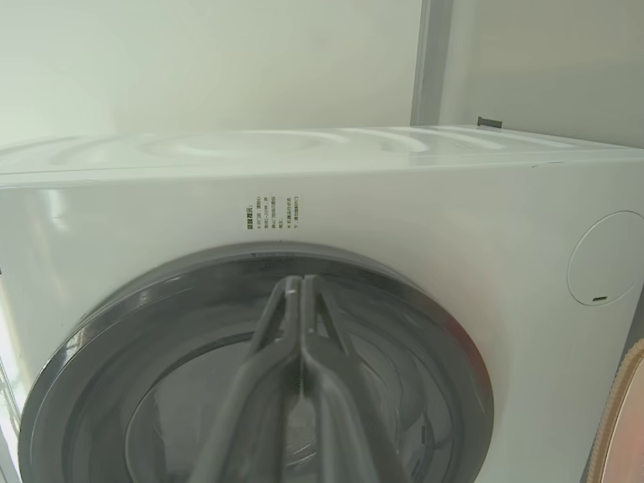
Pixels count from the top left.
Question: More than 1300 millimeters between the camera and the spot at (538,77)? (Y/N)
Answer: N

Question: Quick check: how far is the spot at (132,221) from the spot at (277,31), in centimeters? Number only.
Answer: 70.2

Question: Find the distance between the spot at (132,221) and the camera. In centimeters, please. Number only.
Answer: 37.3

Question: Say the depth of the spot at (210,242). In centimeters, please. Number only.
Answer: 38.8

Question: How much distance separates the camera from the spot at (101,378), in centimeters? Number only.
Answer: 37.3

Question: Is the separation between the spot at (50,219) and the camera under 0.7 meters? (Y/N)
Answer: Y

